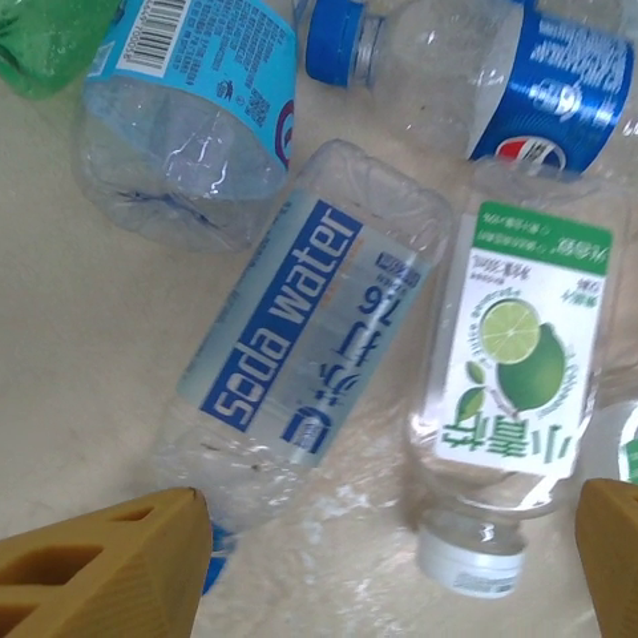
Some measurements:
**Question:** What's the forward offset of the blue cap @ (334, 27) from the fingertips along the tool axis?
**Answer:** ~14.2 cm.

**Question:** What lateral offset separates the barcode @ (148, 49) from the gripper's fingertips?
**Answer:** 6.6 cm to the left.

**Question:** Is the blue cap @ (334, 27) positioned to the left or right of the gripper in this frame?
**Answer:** Left.

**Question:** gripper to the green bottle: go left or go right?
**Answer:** Left.

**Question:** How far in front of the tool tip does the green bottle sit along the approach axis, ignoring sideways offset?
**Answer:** ~11.3 cm.

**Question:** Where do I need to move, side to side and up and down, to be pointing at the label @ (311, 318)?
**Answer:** 2.4 cm to the left, 0.1 cm up.

